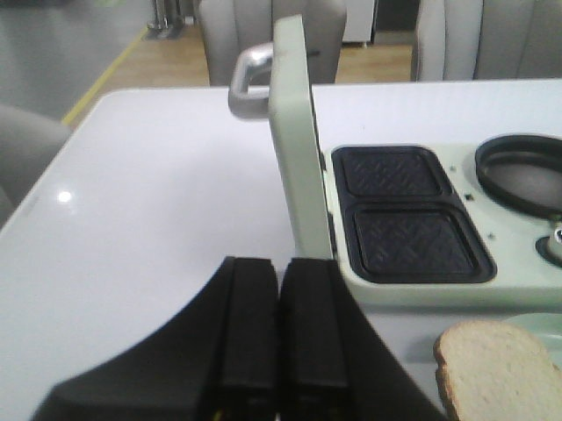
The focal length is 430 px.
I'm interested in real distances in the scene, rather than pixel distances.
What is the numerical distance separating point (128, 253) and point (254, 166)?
0.765 ft

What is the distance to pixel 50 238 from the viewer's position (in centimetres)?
54.6

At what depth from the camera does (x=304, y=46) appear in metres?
0.398

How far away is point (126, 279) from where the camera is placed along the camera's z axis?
490mm

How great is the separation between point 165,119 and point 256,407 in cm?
77.6

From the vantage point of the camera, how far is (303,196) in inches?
12.80

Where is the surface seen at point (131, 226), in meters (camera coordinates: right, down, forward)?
(-0.196, 0.047, 0.562)

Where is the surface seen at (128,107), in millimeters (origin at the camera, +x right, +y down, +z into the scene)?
(-298, -162, 841)

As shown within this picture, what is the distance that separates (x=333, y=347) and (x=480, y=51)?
1498mm

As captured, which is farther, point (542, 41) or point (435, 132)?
point (542, 41)

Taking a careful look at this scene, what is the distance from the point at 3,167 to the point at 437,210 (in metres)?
0.657

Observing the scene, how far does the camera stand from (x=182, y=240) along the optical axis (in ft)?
1.766

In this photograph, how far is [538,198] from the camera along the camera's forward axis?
50.5 centimetres

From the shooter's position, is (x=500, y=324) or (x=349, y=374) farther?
(x=500, y=324)

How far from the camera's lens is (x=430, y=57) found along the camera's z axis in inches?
50.16

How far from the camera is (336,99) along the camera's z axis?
85.4 cm

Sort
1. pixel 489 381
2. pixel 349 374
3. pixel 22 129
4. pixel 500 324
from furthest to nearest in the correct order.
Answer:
1. pixel 22 129
2. pixel 500 324
3. pixel 489 381
4. pixel 349 374

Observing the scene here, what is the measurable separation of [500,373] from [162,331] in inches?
14.27

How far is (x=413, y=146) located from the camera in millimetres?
595

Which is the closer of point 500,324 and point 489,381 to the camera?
point 489,381

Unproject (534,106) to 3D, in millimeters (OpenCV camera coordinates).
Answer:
(472, -158, 812)

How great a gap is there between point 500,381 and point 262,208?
1.106 ft

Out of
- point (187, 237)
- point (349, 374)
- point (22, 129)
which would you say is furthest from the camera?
point (22, 129)
